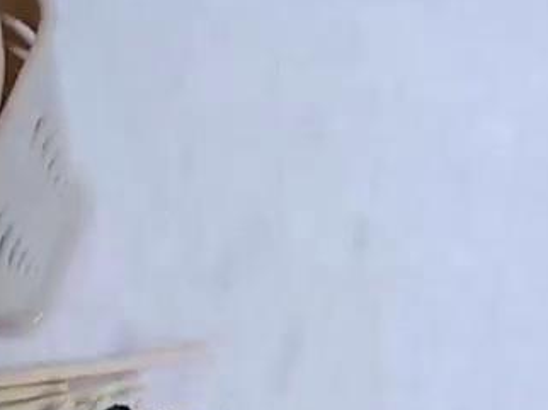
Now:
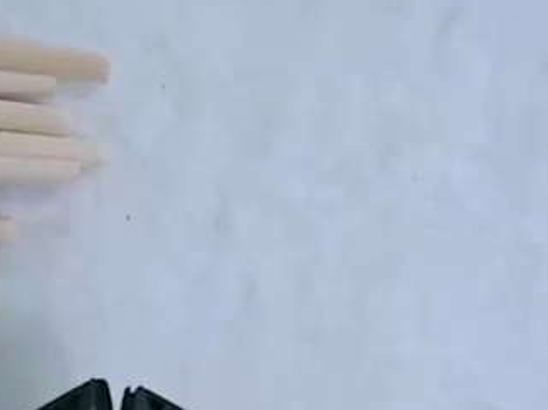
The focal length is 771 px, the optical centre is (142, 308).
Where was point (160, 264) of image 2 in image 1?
out of view
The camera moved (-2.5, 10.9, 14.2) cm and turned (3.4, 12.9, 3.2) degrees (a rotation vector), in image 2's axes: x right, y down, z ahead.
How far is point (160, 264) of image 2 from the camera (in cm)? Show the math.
Match in image 1: out of view, so can't triangulate
Depth ~ 15.7 cm
